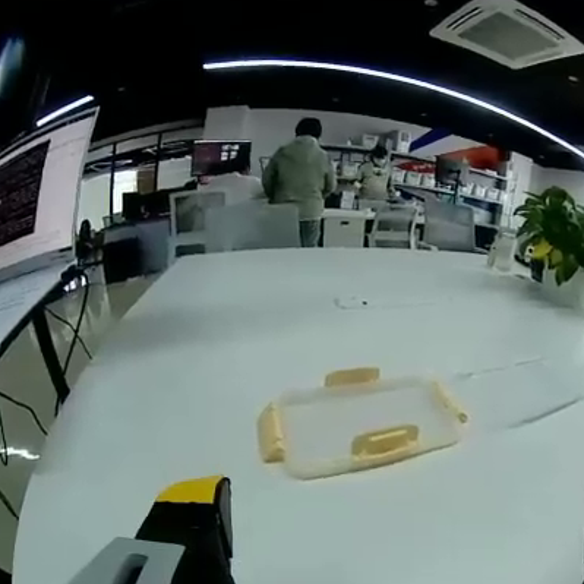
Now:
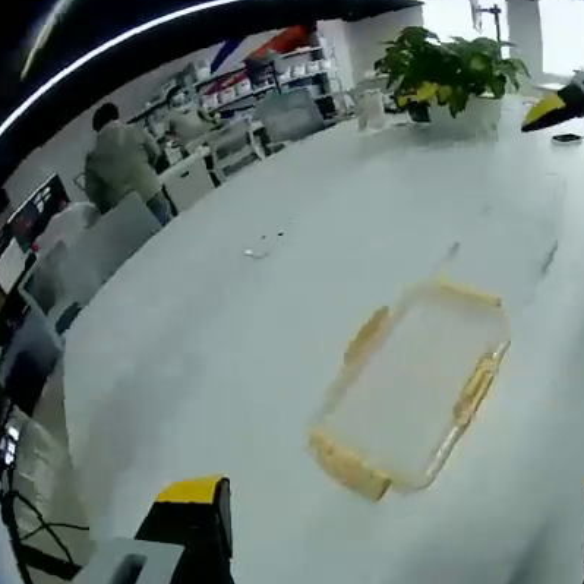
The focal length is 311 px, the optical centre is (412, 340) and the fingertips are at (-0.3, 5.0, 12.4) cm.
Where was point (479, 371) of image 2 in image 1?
[393, 433]
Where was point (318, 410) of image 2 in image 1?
[286, 396]
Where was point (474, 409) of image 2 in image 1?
[379, 463]
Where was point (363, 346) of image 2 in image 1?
[345, 384]
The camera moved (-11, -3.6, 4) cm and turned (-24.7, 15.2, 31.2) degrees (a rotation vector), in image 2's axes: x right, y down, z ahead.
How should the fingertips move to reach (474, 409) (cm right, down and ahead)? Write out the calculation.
In image 1: (379, 463)
Lens distortion: small
Without the rotation = (379, 463) rotated by (24.7, -15.2, -31.2) degrees = (333, 352)
Parallax in x = 333 - 474 = -141 px
Pixels from centre = 333 - 412 = -79 px
Depth = (focal length * move right - pixels from centre * move ahead) / parallax = (311 * (-11) - (-79) * 4) / (-141) = (-3421 - (-316)) / (-141) = -3105 / (-141) = 22.0 cm
Right of the camera ~ 4.6 cm
Down from the camera ~ 5.0 cm
From the fingertips = (right, down, depth) - fingertips = (4.6, 5.0, 22.0) - (-0.3, 5.0, 12.4) = (4.9, 0.0, 9.6) cm
Between the fingers? no
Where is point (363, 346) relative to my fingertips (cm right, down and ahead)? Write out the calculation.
In image 1: (345, 384)
Lens distortion: small
Without the rotation = (345, 384) rotated by (24.7, -15.2, -31.2) degrees = (253, 307)
Parallax in x = 253 - 363 = -110 px
Pixels from centre = 253 - 412 = -159 px
Depth = (focal length * move right - pixels from centre * move ahead) / parallax = (311 * (-11) - (-159) * 4) / (-110) = (-3421 - (-636)) / (-110) = -2785 / (-110) = 25.3 cm
Right of the camera = (x - centre x) * depth / focal length = (363 - 412) * 25.3 / 311 = -4.0 cm
Down from the camera = (y - centre y) * depth / focal length = (346 - 340) * 25.3 / 311 = 0.5 cm
From the fingertips = (right, down, depth) - fingertips = (-4.0, 0.5, 25.3) - (-0.3, 5.0, 12.4) = (-3.7, -4.5, 12.9) cm
Between the fingers? no
